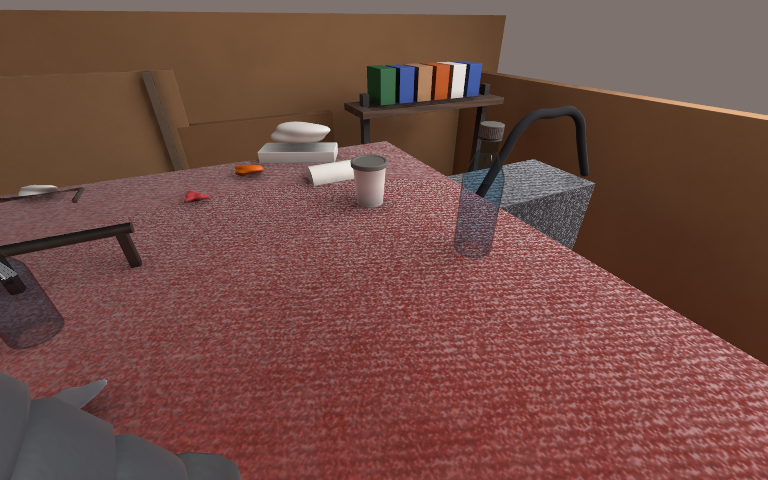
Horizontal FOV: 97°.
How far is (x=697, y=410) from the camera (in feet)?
1.07

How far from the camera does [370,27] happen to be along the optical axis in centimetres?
187.5

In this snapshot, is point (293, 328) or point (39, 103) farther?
point (39, 103)

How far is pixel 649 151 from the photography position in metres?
1.39

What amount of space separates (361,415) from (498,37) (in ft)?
8.38

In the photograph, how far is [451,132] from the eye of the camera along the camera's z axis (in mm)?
2445

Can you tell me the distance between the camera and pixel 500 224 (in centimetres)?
63.0

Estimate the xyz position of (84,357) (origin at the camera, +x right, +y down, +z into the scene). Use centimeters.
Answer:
(-33.2, 13.0, 37.9)

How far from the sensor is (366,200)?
675 millimetres

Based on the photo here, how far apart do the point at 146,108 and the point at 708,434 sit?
1.80 metres

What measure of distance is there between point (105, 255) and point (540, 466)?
2.142 ft

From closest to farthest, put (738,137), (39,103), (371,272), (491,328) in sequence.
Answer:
(491,328) → (371,272) → (738,137) → (39,103)

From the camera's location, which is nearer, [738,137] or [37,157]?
[738,137]

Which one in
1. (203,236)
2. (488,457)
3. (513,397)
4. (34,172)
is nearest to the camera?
(488,457)

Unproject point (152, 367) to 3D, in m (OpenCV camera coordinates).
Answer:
(-0.249, 0.137, 0.368)

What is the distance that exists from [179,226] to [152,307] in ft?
0.73

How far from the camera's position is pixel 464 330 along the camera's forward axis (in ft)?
1.35

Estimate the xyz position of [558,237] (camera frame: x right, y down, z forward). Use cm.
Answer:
(59.1, -0.8, 116.0)

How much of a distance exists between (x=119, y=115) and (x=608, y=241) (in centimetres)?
219.8

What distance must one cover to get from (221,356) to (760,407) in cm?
54.7

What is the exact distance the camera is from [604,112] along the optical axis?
4.952ft

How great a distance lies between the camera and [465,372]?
0.36 meters
